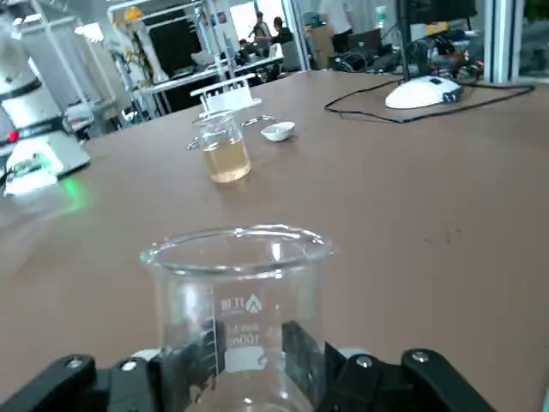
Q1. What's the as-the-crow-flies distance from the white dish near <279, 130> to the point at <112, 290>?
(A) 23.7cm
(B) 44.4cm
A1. (B)

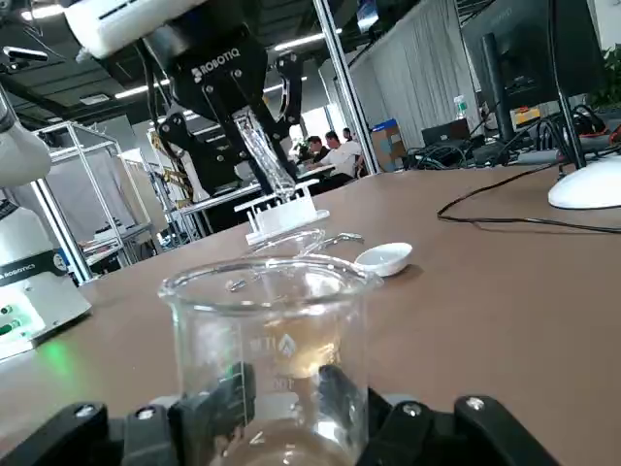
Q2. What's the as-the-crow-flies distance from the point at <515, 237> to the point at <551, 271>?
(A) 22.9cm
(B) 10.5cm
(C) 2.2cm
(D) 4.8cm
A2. (B)

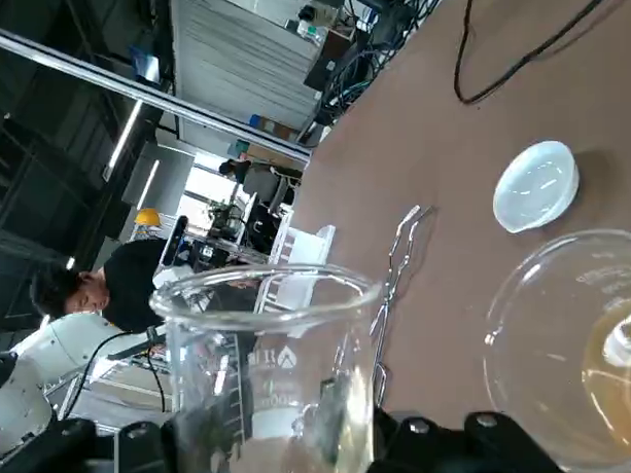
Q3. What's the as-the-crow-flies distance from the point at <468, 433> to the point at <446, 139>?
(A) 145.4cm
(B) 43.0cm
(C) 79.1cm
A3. (B)

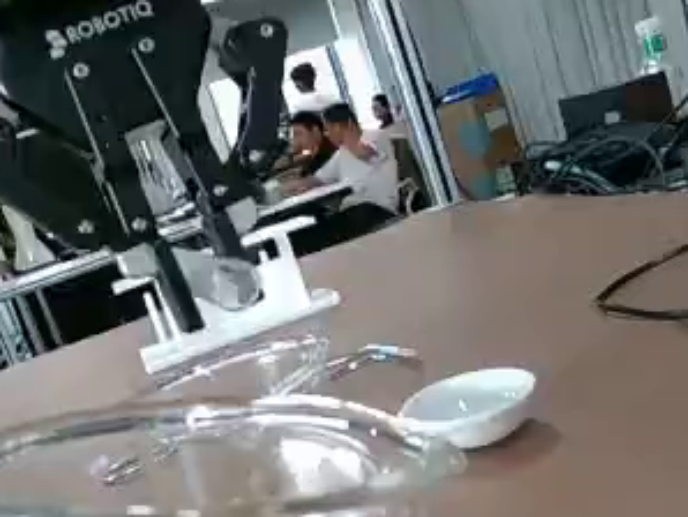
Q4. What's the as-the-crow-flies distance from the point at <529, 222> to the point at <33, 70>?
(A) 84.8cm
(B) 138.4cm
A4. (A)

